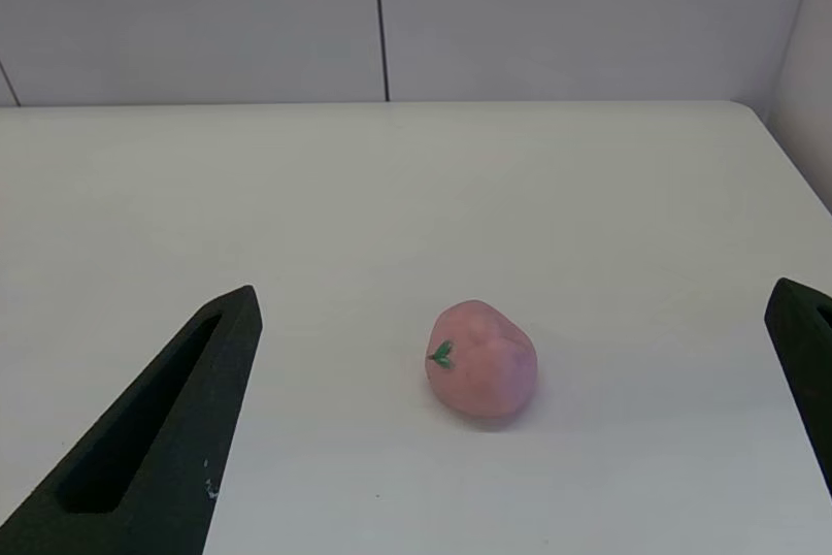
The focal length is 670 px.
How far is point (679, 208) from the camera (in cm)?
49.4
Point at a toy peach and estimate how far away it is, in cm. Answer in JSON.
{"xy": [478, 362], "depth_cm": 30.9}
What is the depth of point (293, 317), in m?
0.41
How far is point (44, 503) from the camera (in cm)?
7.5
